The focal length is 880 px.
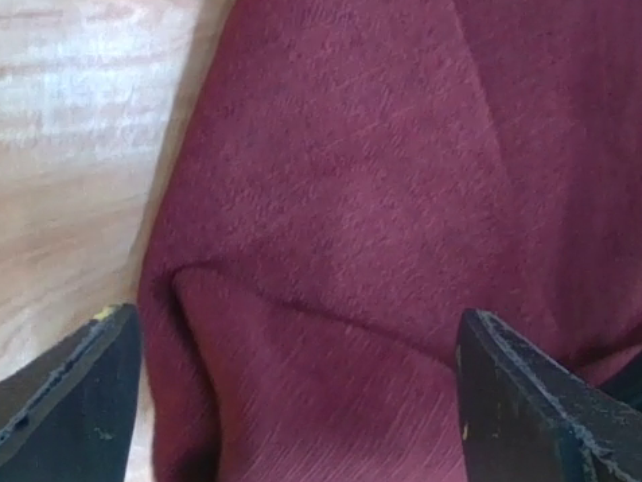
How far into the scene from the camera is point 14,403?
0.099m

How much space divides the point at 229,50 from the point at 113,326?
3.01 inches

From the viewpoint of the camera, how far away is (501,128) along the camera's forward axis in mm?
234

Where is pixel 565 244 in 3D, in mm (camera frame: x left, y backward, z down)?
(-71, -255, 1)

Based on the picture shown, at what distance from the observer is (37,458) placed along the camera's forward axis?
0.091 meters

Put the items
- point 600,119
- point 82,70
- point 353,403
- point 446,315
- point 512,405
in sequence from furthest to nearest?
point 600,119
point 446,315
point 353,403
point 82,70
point 512,405

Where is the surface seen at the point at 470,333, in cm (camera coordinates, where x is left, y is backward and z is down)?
(-2.3, -13.9, 1.4)

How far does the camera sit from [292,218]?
0.200 metres

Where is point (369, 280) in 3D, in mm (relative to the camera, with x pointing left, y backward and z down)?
(-12, -213, 9)

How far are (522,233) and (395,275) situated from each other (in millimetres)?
47

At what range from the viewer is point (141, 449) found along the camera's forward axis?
0.646 feet

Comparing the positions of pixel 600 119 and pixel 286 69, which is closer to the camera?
pixel 286 69

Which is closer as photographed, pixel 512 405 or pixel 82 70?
pixel 512 405

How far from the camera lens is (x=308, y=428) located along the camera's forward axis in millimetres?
195

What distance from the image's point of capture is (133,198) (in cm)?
18.3

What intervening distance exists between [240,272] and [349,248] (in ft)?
0.094

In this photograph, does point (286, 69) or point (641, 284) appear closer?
point (286, 69)

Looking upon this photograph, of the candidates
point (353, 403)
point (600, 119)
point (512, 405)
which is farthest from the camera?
point (600, 119)

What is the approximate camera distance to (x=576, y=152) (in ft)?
0.829

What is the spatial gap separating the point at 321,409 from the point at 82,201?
0.229 ft

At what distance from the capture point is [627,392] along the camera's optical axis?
0.736 feet

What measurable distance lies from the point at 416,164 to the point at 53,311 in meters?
0.093

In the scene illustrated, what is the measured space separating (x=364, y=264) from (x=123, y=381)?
8.8cm
